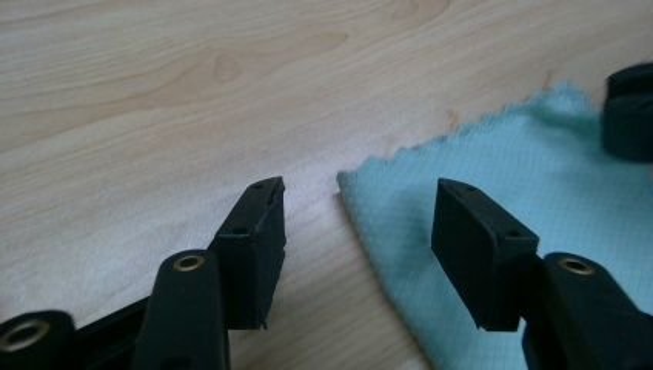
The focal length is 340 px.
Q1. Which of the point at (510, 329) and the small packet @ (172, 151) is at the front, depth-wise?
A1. There isn't a small packet in this view.

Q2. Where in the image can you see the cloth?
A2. (493, 162)

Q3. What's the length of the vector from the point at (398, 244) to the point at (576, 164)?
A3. 3.4 in

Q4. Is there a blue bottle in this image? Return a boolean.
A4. false

